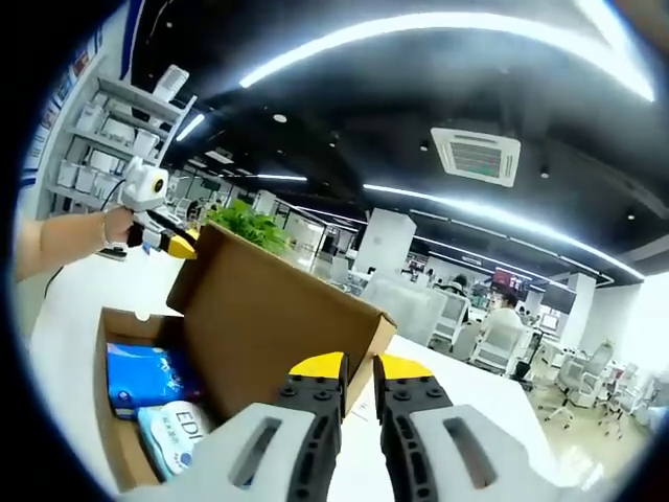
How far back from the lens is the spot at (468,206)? Roughly 3.53 m.
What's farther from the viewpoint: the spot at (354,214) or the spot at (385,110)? The spot at (354,214).
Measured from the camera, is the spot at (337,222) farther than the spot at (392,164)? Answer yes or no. Yes.
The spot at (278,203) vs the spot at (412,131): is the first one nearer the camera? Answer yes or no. No.
